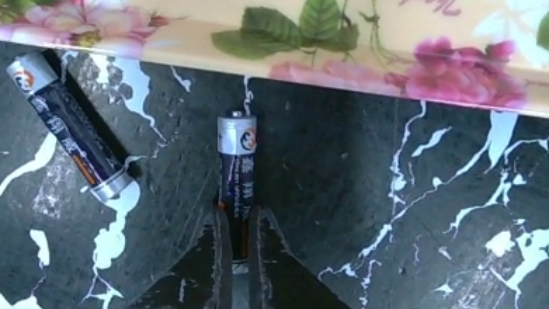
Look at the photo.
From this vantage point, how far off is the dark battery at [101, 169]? It's 14.4 centimeters away.
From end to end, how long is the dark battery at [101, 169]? I'd say 4.3 centimeters.
